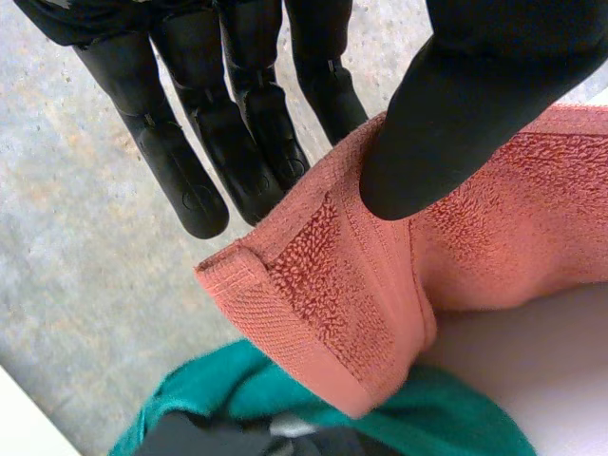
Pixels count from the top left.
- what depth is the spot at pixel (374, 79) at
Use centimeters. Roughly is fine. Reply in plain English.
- The distance between the lens and the spot at pixel (374, 79) is 66 centimeters.
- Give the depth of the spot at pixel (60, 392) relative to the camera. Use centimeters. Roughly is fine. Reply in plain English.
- The spot at pixel (60, 392) is at a depth of 55 centimeters.
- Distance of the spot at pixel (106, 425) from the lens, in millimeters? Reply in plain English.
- Looking through the camera, the spot at pixel (106, 425) is about 567 millimeters away.
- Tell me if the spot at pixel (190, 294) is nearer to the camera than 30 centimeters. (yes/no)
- No
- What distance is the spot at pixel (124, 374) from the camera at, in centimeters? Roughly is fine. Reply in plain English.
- The spot at pixel (124, 374) sits 57 centimeters from the camera.
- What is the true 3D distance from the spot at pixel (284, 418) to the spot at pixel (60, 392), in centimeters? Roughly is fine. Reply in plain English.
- In the real scene, the spot at pixel (284, 418) and the spot at pixel (60, 392) are separated by 39 centimeters, point to point.
